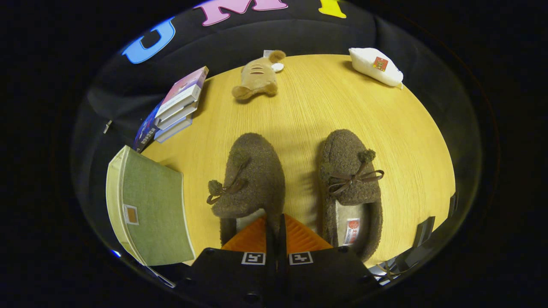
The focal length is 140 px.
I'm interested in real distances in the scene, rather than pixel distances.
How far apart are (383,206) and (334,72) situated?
0.446 meters

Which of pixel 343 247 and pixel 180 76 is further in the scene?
pixel 180 76

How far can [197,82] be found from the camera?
31.2cm

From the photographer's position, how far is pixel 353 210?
0.146m

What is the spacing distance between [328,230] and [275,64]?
0.510m

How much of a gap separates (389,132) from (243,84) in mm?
377

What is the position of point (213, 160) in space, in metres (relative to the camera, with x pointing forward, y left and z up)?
(0.298, 0.149, -0.002)

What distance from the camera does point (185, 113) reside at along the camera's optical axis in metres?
0.330

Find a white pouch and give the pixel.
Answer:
(376, 66)

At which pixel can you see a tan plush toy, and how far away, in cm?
(257, 77), 30.3 cm

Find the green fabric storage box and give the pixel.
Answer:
(150,209)

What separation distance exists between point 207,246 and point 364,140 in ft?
1.377

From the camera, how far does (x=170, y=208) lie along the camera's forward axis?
216 mm

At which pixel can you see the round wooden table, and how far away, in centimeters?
[308,107], 30.1 centimeters

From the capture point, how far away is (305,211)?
0.719 feet

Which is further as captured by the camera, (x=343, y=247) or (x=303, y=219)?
(x=303, y=219)

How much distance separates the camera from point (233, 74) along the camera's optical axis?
1.490 ft

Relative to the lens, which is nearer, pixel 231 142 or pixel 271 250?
pixel 271 250

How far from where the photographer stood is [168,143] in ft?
1.180

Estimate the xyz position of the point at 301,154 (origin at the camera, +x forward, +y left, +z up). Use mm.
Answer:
(260, -43, 11)

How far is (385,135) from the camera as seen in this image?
236mm
